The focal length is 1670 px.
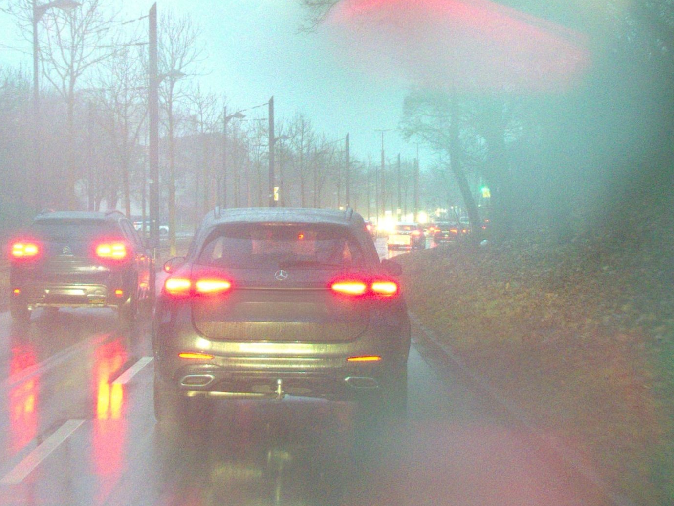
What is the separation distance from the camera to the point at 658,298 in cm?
1745

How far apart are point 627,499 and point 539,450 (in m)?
2.45

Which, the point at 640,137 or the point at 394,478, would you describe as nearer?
the point at 394,478

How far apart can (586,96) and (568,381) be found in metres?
14.0

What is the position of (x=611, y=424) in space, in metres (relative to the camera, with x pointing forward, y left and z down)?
(11.08, -1.81, 1.12)

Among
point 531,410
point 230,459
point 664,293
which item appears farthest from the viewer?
point 664,293

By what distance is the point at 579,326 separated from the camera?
18916 millimetres

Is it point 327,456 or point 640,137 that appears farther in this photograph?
point 640,137

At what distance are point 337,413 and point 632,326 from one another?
6.06 metres

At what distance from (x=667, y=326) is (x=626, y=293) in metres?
3.82

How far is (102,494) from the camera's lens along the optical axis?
10985mm

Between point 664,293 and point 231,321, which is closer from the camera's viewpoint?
point 231,321

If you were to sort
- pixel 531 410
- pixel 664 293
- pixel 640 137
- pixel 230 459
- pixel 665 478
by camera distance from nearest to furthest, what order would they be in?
pixel 665 478, pixel 230 459, pixel 531 410, pixel 664 293, pixel 640 137

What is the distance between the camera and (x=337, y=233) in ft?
36.9

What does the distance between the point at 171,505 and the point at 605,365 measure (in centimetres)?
465

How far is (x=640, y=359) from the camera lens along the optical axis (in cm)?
1384

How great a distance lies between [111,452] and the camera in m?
11.1

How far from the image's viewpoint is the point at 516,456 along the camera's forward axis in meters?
11.1

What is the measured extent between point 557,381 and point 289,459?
3.37 metres

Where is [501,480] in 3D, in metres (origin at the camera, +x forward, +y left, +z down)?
(11.20, -1.10, 1.51)

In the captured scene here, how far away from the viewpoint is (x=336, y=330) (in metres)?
11.2

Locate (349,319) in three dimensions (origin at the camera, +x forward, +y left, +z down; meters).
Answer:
(11.25, -0.09, 0.44)

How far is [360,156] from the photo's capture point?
11.3 meters
